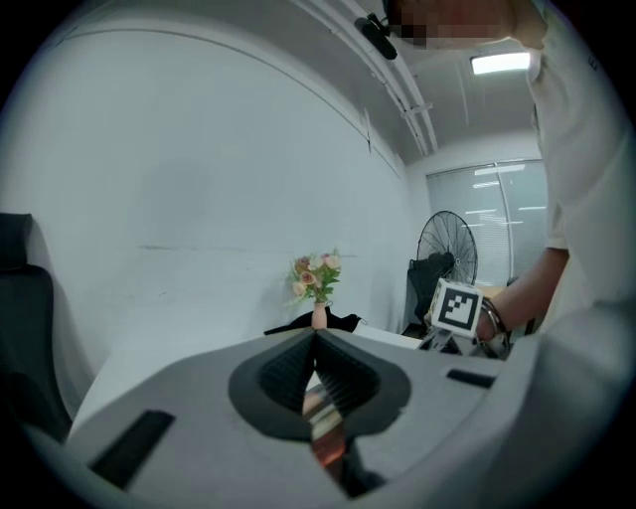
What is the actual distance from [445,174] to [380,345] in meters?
2.794

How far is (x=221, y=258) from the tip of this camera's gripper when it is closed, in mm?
453

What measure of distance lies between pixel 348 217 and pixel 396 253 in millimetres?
887

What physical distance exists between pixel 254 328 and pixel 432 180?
9.187 ft

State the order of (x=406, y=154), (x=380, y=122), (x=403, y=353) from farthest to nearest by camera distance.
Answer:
(x=406, y=154), (x=380, y=122), (x=403, y=353)

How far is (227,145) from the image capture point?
42.2cm

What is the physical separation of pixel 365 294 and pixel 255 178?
96.2 cm

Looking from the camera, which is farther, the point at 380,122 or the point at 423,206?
the point at 423,206

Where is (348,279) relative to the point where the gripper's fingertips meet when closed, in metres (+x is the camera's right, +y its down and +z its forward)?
(0.173, 0.095, 0.773)

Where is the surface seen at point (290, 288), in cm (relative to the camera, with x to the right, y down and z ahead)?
(-11.4, 14.0, 60.9)

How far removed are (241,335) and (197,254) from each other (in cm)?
31.5

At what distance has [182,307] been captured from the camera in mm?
342

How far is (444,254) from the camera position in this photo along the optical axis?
1.003m

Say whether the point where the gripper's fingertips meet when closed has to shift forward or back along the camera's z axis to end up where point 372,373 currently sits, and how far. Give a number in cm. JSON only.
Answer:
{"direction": "back", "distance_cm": 5.5}

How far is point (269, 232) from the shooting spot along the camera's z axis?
54.8 cm

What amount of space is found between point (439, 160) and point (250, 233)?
2795 mm

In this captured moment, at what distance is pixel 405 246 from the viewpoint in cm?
175.9

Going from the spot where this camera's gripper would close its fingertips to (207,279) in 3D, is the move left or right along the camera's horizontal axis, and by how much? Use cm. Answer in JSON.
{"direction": "left", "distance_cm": 35.0}

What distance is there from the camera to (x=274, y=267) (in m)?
0.561

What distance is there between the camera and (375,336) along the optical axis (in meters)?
0.513

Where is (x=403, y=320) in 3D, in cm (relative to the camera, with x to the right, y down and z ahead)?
(115.8, 88.5, 177.1)

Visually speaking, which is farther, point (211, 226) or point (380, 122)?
point (380, 122)

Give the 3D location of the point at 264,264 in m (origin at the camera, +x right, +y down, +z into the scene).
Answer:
(-0.196, 0.036, 0.533)

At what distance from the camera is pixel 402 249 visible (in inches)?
65.44

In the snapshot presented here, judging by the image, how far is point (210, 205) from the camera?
403 millimetres

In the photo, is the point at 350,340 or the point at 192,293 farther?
the point at 192,293

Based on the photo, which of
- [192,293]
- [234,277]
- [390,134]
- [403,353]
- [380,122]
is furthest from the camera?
[390,134]
